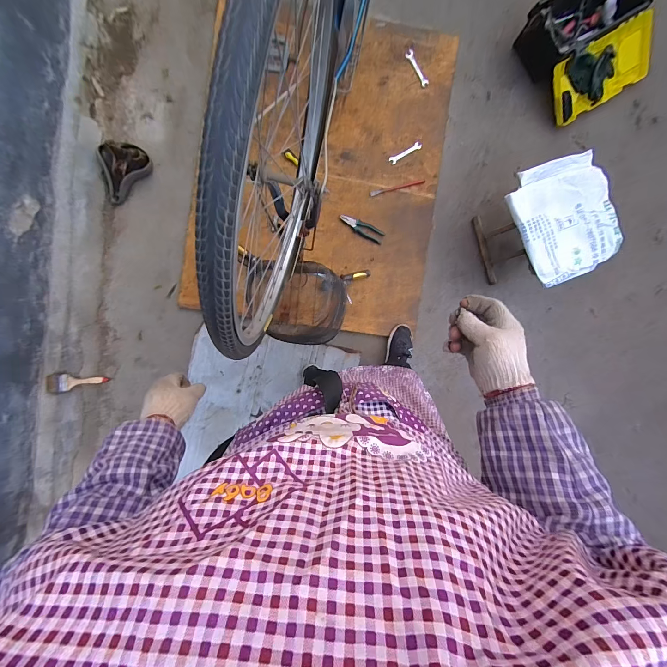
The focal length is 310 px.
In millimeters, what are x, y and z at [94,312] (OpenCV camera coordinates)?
(-918, -82, 1200)

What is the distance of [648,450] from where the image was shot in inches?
53.35

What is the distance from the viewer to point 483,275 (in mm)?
1324

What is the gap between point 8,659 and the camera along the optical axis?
12.4 cm

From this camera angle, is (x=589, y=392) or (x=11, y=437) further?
(x=589, y=392)

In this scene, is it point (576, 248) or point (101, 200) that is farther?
point (101, 200)

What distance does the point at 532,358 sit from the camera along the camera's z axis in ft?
4.53

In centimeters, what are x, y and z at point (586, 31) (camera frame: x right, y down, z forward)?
(104.7, -124.9, 129.2)

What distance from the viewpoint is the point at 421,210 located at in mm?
1279

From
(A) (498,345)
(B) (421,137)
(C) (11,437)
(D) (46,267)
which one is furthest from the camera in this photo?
(B) (421,137)

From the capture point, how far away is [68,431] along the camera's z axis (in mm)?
1144

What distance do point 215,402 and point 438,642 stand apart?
124.8 centimetres

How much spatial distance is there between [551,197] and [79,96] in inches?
67.57

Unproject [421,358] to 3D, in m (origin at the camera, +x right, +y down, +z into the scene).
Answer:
(0.377, 0.106, 1.339)

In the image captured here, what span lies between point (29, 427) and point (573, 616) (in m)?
1.48

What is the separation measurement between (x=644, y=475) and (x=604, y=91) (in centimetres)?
164.6

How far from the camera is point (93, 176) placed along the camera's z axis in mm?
1157

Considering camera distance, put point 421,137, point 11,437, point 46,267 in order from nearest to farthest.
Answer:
1. point 11,437
2. point 46,267
3. point 421,137

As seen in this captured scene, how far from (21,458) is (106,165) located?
106.4 cm

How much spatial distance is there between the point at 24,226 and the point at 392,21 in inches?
61.85

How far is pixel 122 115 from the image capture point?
4.029 ft

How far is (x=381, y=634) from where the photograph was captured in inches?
4.80

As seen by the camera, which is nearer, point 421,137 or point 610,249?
point 610,249
